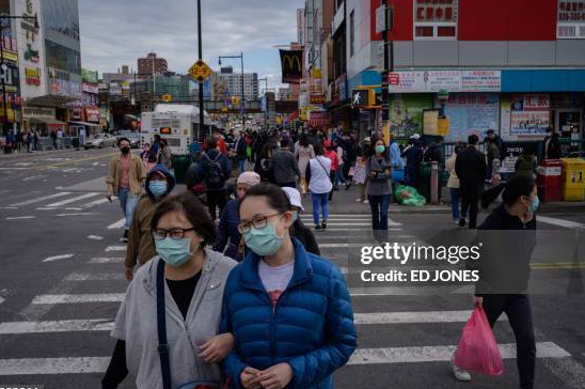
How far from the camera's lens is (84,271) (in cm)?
904

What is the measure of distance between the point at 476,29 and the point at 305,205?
41.0 feet

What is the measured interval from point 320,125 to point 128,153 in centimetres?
3120

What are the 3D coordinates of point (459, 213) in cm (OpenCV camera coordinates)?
(414, 46, 1417)

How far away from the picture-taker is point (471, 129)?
79.7 feet

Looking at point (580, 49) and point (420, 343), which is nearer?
point (420, 343)

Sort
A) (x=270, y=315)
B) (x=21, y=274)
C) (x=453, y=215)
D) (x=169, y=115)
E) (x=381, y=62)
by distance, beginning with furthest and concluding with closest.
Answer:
1. (x=169, y=115)
2. (x=381, y=62)
3. (x=453, y=215)
4. (x=21, y=274)
5. (x=270, y=315)

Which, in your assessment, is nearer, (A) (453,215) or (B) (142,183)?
(B) (142,183)

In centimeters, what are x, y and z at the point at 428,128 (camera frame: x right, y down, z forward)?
(528, -255, 2215)

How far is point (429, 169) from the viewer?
16392 millimetres

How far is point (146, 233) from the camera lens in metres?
5.49

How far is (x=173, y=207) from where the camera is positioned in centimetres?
294

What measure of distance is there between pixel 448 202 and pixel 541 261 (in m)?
7.22

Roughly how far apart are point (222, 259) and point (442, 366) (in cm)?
331

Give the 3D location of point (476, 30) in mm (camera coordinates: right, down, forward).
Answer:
(7717, -6870, 23924)

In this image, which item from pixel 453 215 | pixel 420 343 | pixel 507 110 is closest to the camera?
pixel 420 343

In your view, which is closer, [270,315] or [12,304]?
[270,315]

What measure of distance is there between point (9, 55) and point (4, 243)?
58.6 m

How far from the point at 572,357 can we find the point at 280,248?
4176 millimetres

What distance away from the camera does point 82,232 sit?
12427 millimetres

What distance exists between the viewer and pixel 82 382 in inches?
200

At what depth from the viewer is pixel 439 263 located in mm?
10119

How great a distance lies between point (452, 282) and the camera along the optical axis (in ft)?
27.9
